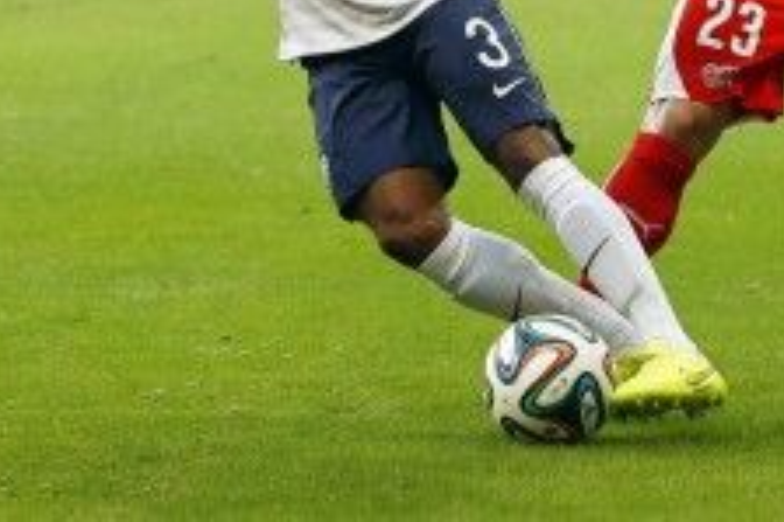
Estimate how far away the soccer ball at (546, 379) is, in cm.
1681.2
